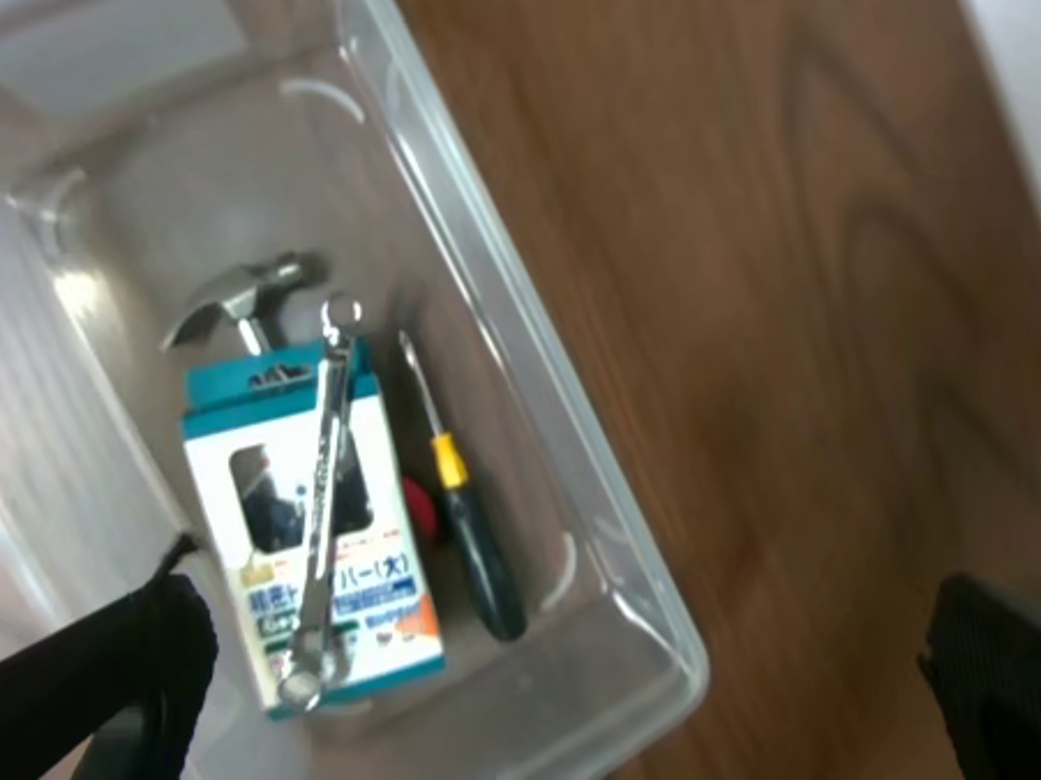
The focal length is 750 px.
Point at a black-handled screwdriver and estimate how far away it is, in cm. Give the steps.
Pixel: (495, 594)
Edge pixels: (408, 336), (509, 640)
Apparent size = √((509 - 408)² + (640 - 336)²) = 320 px
Actual size ≈ 14.9 cm
Depth = focal length · actual size / apparent size = 750 · 14.9 / 320 = 34.9 cm
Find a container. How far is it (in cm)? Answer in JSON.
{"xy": [158, 114], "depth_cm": 32.7}
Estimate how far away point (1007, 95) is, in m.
0.404
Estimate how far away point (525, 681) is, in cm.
34.2
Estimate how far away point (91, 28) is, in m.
0.256
